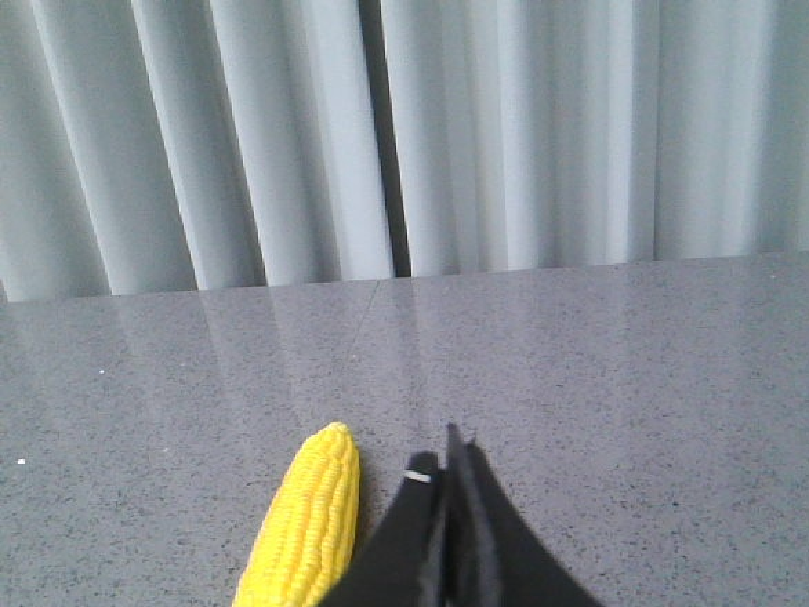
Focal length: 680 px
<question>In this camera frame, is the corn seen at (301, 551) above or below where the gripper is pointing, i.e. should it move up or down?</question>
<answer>down</answer>
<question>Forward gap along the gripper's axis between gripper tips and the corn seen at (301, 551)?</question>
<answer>16.7 cm</answer>
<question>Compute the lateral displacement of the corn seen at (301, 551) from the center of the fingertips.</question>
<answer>6.9 cm to the left</answer>
